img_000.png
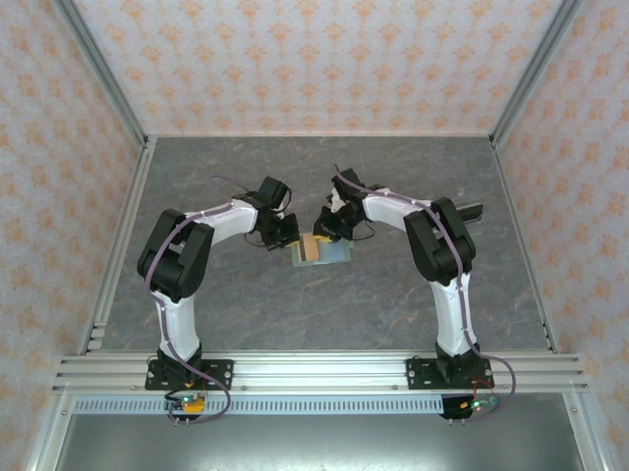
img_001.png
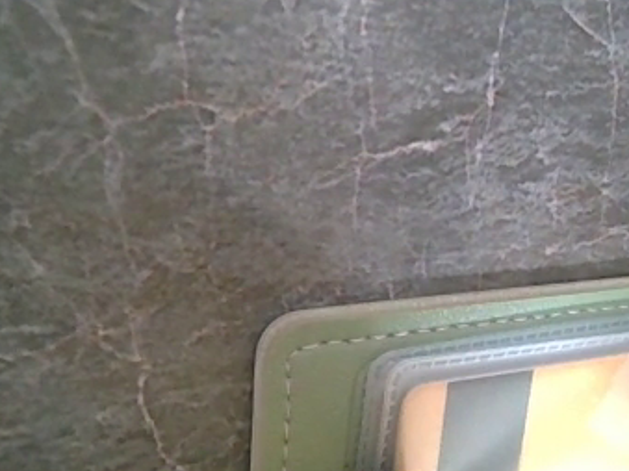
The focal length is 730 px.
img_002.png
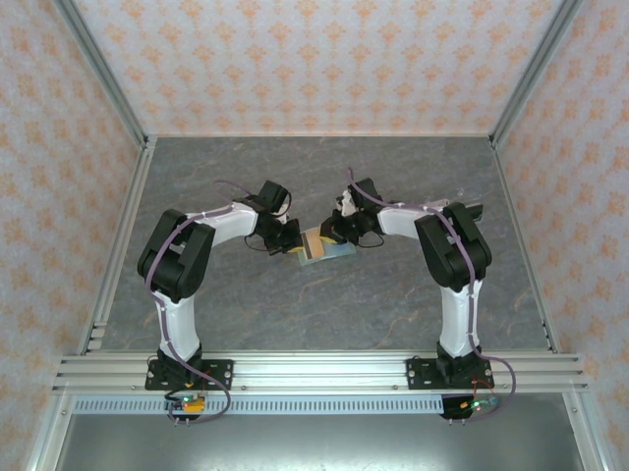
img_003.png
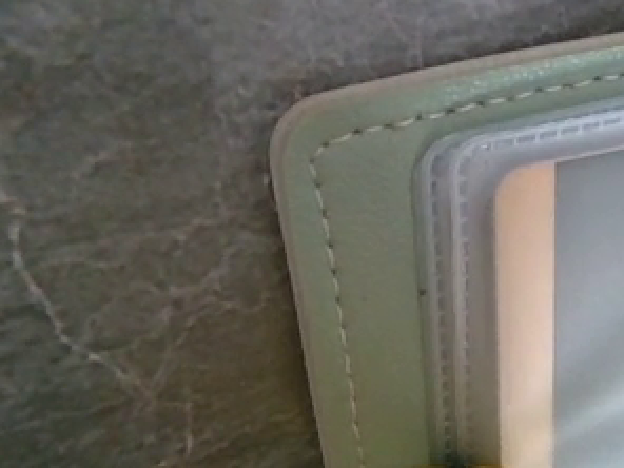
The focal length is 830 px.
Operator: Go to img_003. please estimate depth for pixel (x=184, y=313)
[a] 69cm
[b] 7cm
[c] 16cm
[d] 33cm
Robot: [b]
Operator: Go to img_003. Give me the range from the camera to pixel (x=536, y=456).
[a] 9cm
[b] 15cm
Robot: [a]
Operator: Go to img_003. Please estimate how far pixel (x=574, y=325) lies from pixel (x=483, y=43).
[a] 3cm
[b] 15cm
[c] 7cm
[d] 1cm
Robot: [a]
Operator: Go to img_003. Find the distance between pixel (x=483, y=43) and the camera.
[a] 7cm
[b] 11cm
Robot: [a]
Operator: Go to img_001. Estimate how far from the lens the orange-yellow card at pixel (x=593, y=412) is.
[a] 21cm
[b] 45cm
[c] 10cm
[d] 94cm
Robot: [c]
